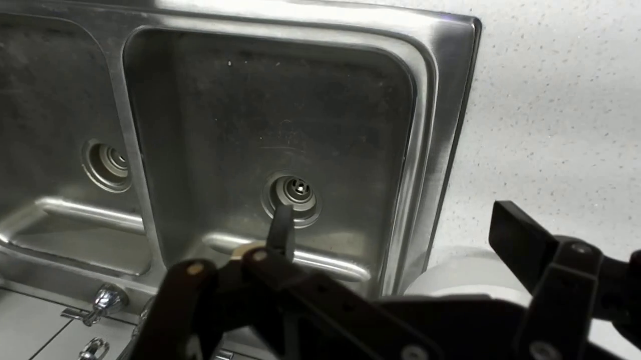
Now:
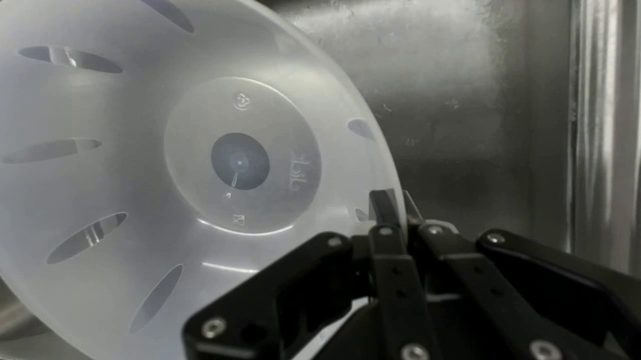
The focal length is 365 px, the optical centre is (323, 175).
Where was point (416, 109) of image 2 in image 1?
[341, 136]
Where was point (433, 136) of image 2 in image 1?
[348, 153]
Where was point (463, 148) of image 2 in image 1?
[363, 163]
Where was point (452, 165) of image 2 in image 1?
[356, 171]
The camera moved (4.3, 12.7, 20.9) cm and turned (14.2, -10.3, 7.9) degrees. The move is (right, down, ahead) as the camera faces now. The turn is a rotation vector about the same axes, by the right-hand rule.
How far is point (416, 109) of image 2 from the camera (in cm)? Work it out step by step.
Same point in image 1: (341, 136)
Lens distortion: small
Corrected for the turn = (341, 136) rotated by (-14.2, 10.3, -7.9) degrees = (409, 220)
Parallax in y = 220 - 109 = 111 px
Pixels from centre = 220 - 175 = 45 px
Depth = (focal length · move down - pixels from centre · move ahead) / parallax = (365 · 12.7 - 45 · 20.9) / 111 = (4635.5 - 940.5) / 111 = 3695 / 111 = 33.3 cm
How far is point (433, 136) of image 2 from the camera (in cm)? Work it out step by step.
Same point in image 1: (348, 153)
Lens distortion: small
Corrected for the turn = (348, 153) rotated by (-14.2, 10.3, -7.9) degrees = (419, 237)
Parallax in y = 237 - 136 = 101 px
Pixels from centre = 237 - 175 = 62 px
Depth = (focal length · move down - pixels from centre · move ahead) / parallax = (365 · 12.7 - 62 · 20.9) / 101 = (4635.5 - 1295.8) / 101 = 3339.7 / 101 = 33.1 cm
